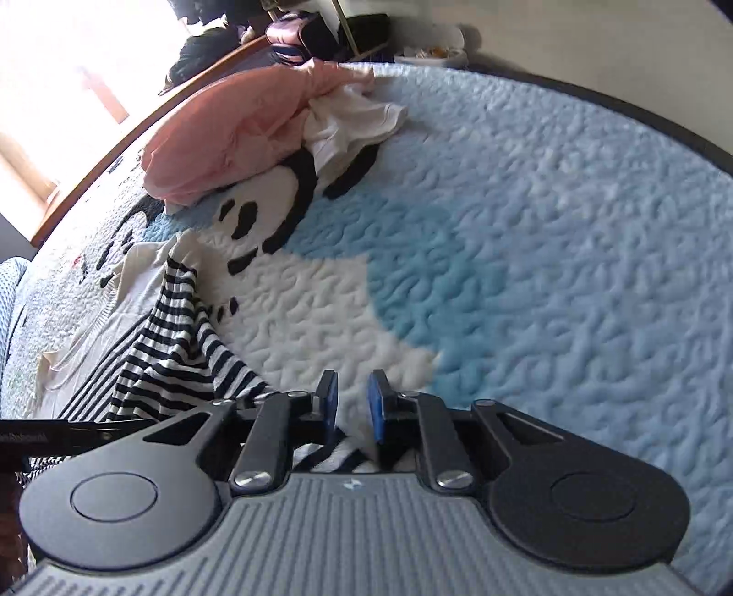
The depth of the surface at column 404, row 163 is 24.2 cm.
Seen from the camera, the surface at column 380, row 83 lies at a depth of 34.5 cm.
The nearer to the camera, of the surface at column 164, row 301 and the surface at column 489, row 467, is the surface at column 489, row 467.
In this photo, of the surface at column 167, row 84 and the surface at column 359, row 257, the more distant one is the surface at column 167, row 84.
